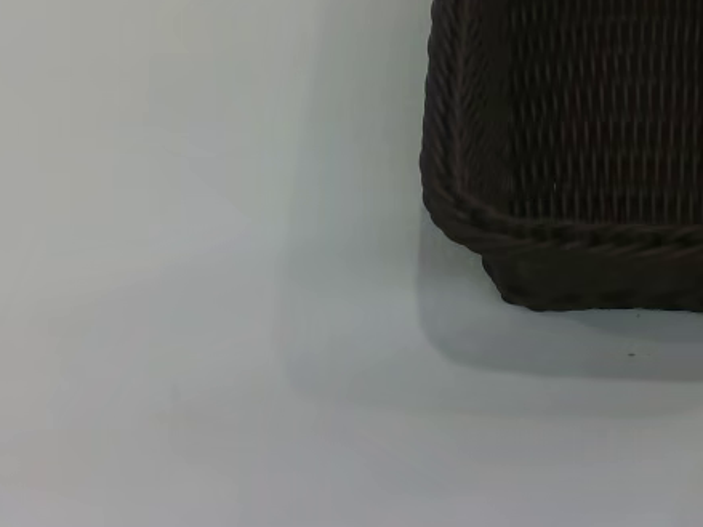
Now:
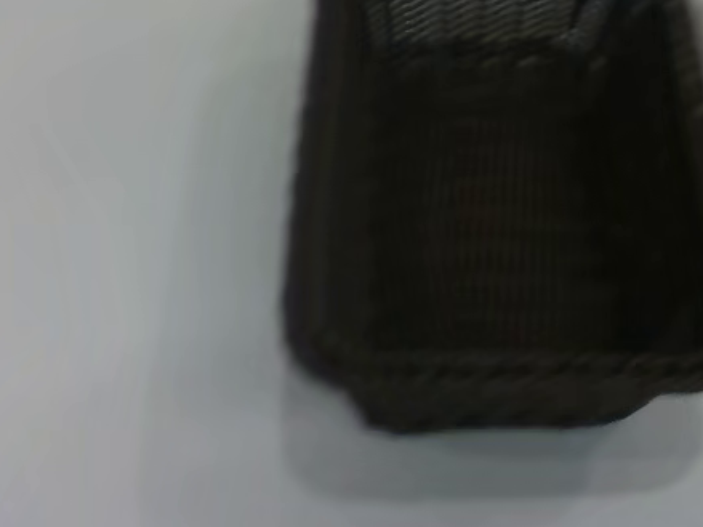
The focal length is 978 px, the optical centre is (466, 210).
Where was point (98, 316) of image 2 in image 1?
[233, 185]
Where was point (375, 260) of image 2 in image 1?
[512, 134]
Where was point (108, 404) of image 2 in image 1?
[244, 272]
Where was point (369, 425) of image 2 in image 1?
[508, 300]
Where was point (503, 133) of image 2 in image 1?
[649, 3]
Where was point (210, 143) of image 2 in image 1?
[340, 14]
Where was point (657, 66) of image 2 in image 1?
out of view
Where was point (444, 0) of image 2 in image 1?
out of view
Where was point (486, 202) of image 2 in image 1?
[630, 76]
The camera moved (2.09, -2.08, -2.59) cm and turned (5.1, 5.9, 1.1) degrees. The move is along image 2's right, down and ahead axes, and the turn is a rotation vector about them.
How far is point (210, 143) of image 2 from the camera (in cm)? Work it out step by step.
Same point in image 1: (340, 14)
Lens distortion: small
Without the rotation = (340, 14) rotated by (-5.1, -5.9, -1.1) degrees = (235, 104)
Disparity in y = 104 - 143 = -39 px
Pixels from centre = 104 - 210 = -106 px
Depth = (focal length × move down - pixels from centre × move ahead) / disparity = (978 × (-2.08) - (-106) × (-2.59)) / (-39) = (-2034.24 - 274.54) / (-39) = -2308.78 / (-39) = 59.2 cm
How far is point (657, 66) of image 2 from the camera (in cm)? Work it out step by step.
Same point in image 1: out of view, so can't triangulate
Depth ≈ 53.2 cm
